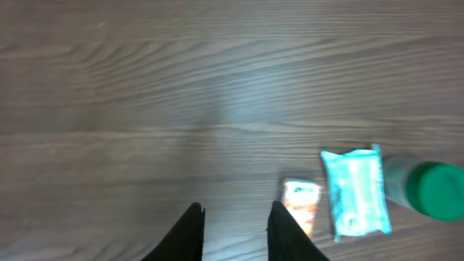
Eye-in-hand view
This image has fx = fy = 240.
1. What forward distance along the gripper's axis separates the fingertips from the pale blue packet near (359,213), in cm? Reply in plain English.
I'd say 17.4 cm.
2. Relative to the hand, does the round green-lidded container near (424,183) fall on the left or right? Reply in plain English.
Easy: right.
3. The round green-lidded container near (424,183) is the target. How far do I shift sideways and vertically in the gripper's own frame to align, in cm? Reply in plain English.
Move the gripper 22.1 cm right and 10.0 cm down.
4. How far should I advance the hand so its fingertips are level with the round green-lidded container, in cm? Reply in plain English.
Around 14.4 cm to go.
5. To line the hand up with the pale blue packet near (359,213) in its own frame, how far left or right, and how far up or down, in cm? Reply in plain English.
The alignment correction needed for the pale blue packet near (359,213) in the gripper's own frame is 17.9 cm right and 17.6 cm down.
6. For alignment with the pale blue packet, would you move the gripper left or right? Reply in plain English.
The pale blue packet? right.
